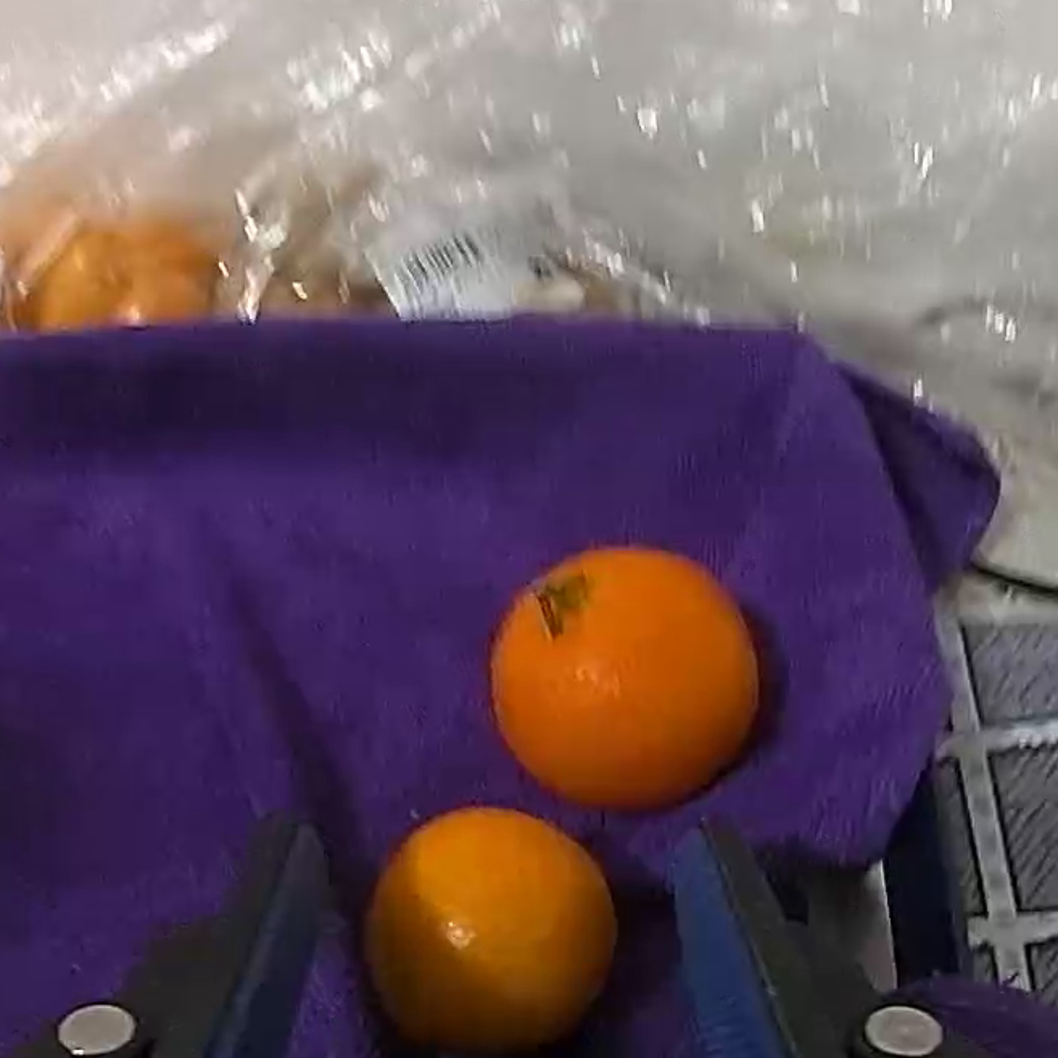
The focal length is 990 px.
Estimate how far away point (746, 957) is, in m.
0.087
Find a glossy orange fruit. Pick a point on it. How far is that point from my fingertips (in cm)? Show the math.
Where the fingertips would meet: pixel (506, 862), depth ≈ 12.9 cm
Glossy orange fruit: pixel (625, 690), depth ≈ 14.4 cm
Ahead = object depth − fingertip depth = 14.4 − 12.9 = 1.5 cm
Right of the fingertips ≈ 1.8 cm
Down from the fingertips ≈ -2.2 cm
Straight-line distance = √(ahead² + right² + down²) = √(1.5² + 1.8² + (-2.2)²) = 3.2 cm
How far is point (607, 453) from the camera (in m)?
0.215
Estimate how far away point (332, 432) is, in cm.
22.8
